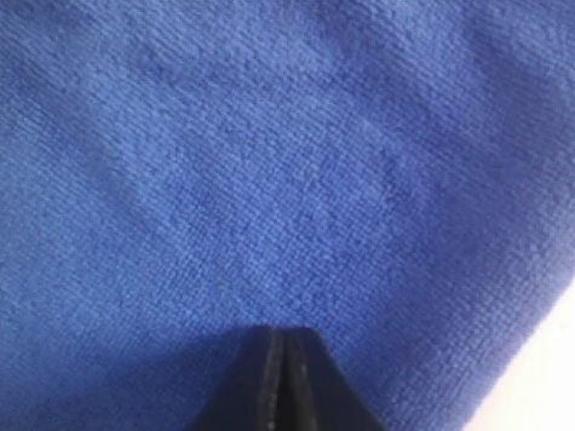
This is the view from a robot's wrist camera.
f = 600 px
Give an estimate of the distance between point (452, 171) and point (257, 156). (Unit: cm) 3.9 cm
What's the depth to point (419, 136) (cm)? 11.8 cm
I'd like the distance from the camera to point (550, 412). (Unit: cm) 12.5 cm
